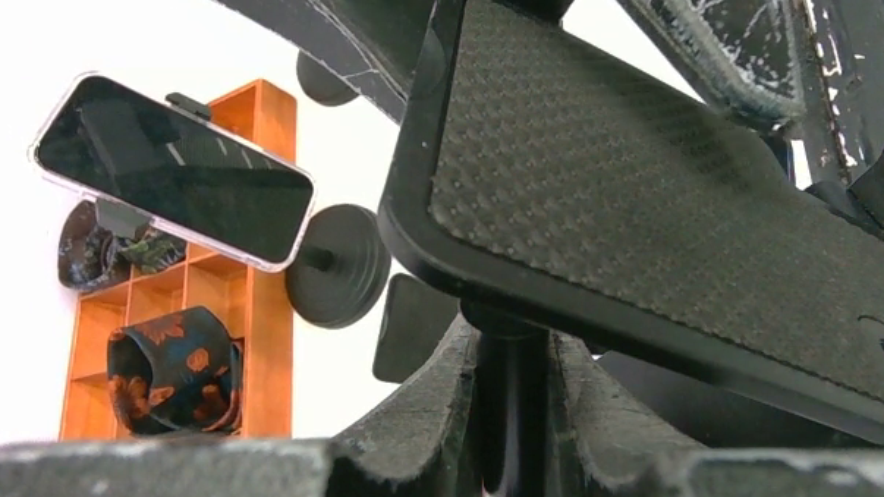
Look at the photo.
Q: Quick one: lateral offset from the jaws to the phone located at (126, 148) (m)?
A: 0.226 meters to the left
Q: How far forward, along the gripper's axis, is the phone located at (126, 148) from the tips of the jaws (m)?
A: roughly 0.195 meters
